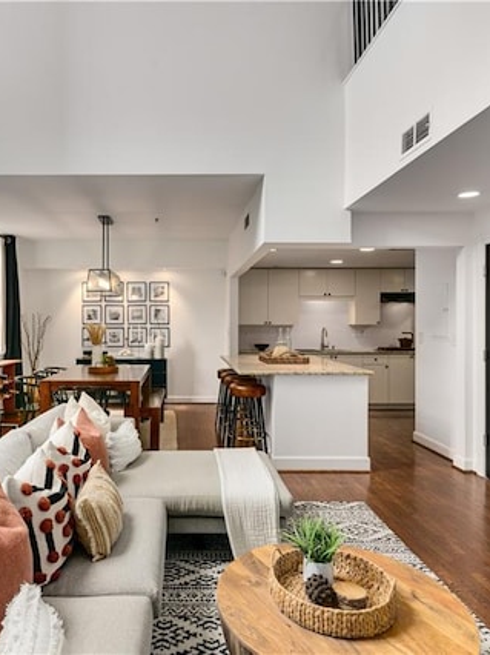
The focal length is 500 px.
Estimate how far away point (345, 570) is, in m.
1.506
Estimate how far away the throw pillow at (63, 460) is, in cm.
213.7
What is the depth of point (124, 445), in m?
3.035
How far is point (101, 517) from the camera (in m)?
1.893
